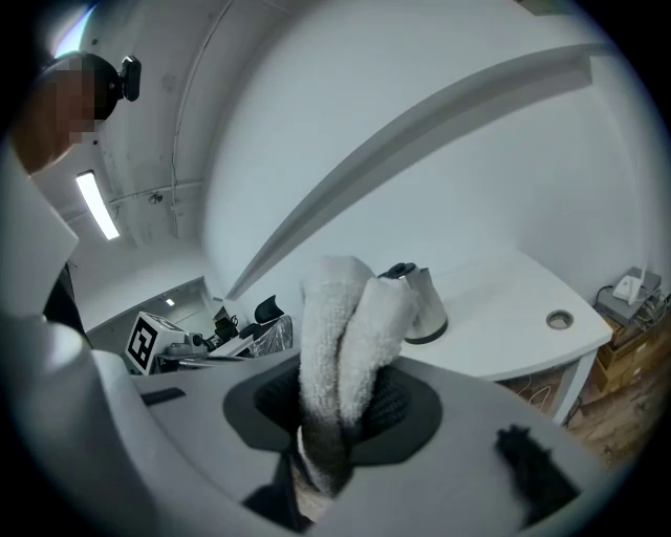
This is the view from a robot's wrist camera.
Depth estimate for the cloth located at 344,351, please. Measure in centimeters. Leave out the unit. 7.5
distance camera the spot at 220,140
Measure in centimeters. Leave out the unit. 120.7
For this image, determine the depth of the spot at 243,174. Measure in centimeters. Leave out the unit. 112.3
camera to the spot at 480,254 longer than camera to the kettle located at 429,307? (Y/N) Y
Determine the distance from the kettle located at 429,307 to the cloth located at 344,351. Measure in centimeters. Leave out the unit. 39.5
Can you tell how far the spot at 338,228 is from the camera in centimeters? Leave out the unit. 97.0
What's the distance from my viewpoint to the spot at 305,265 in centimeters? Leave out the unit. 126.2
Could you estimate how far the spot at 327,361 is from the camera in centimeters? Leave out the unit. 7.2
